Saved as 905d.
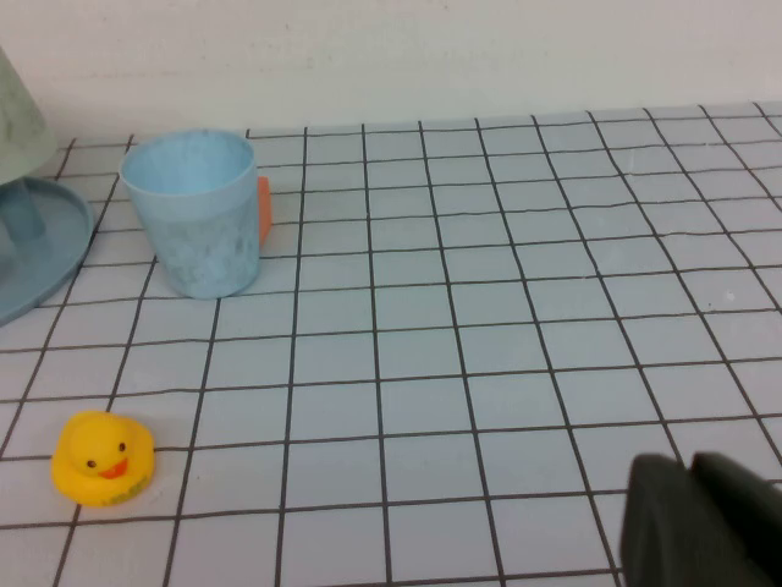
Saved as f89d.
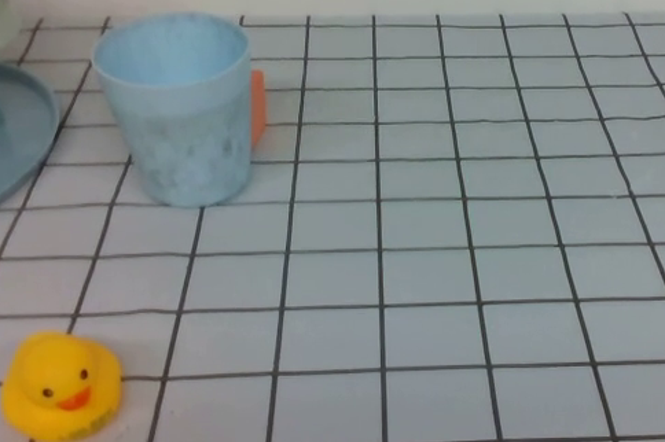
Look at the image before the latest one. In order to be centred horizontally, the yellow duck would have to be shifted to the right.
